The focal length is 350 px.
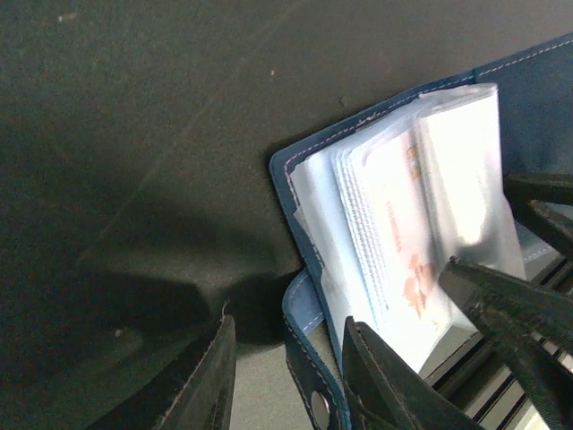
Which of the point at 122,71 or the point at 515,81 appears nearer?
the point at 122,71

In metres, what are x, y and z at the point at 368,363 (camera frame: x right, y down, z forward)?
(0.016, 0.028, 0.068)

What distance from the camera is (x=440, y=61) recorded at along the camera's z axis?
15.5cm

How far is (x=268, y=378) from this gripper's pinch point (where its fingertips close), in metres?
0.030

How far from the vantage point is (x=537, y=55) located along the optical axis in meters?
0.136

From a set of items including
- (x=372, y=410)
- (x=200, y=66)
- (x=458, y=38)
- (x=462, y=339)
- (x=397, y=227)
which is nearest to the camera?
(x=372, y=410)

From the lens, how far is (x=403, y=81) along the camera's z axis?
0.142 meters

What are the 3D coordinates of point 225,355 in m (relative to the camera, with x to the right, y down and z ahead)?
(-0.014, 0.032, 0.081)

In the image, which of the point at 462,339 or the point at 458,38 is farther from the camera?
the point at 462,339

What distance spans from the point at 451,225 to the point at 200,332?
93 millimetres

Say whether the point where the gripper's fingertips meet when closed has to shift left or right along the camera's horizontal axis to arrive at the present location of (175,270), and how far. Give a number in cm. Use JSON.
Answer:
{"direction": "left", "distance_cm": 3.1}

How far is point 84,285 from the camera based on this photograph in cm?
8.2

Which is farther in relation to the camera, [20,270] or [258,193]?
[258,193]

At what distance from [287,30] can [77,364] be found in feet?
0.354

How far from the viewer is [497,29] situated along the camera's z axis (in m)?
0.182

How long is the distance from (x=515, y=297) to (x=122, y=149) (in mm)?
121

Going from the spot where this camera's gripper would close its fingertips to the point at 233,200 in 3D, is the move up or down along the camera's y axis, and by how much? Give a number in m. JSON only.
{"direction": "up", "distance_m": 0.038}

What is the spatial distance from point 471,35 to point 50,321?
0.661ft

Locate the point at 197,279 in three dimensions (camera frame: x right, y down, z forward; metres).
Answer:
(-0.025, 0.017, 0.098)

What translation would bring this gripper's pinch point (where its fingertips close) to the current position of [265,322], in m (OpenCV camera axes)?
(-0.008, 0.001, 0.018)

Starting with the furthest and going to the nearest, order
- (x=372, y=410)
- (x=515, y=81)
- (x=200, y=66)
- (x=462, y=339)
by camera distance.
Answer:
(x=462, y=339) → (x=515, y=81) → (x=200, y=66) → (x=372, y=410)

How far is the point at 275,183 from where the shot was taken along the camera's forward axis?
10.8cm

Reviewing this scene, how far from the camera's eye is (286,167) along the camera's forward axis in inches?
4.07

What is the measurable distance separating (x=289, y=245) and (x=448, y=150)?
0.202 ft

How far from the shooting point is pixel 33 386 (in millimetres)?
78

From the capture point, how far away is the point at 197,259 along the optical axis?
0.321 feet
